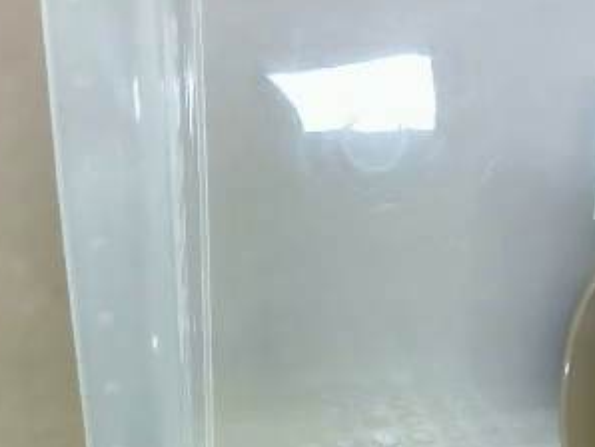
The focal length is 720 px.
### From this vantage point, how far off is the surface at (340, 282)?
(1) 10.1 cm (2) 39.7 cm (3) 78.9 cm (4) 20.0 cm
4

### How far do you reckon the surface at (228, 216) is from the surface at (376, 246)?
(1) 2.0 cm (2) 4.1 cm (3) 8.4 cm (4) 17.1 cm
2

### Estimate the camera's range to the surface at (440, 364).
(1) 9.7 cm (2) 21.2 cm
2

